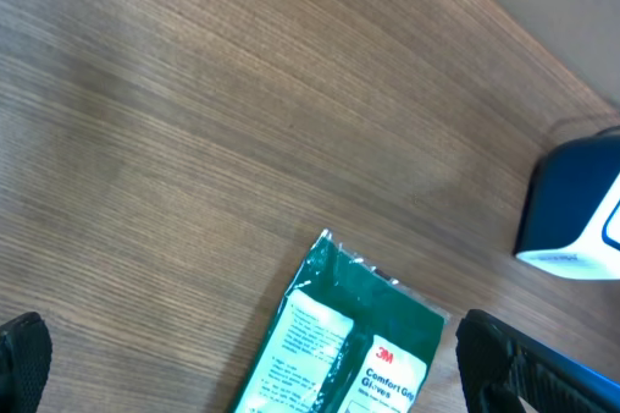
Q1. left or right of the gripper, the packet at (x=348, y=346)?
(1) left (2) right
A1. 2

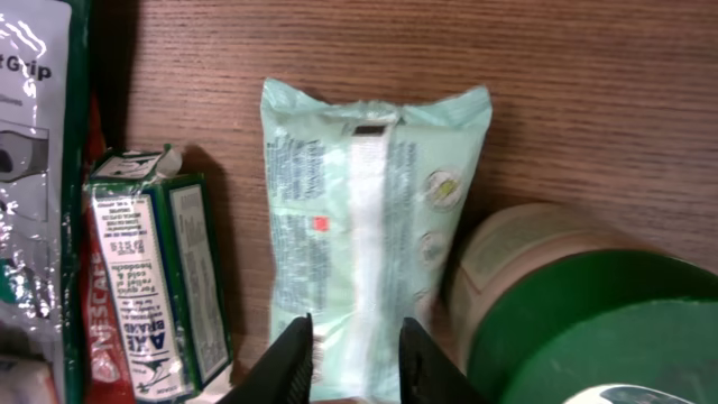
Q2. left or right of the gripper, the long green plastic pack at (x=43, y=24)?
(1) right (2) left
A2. 2

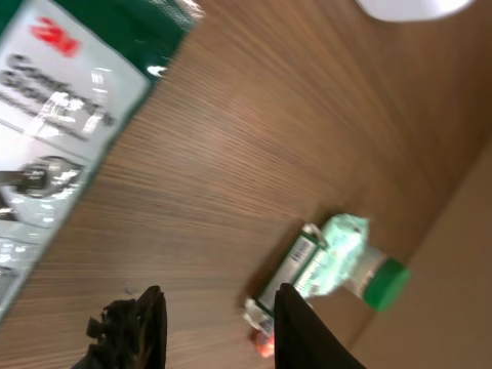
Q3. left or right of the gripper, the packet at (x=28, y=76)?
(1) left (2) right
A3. 1

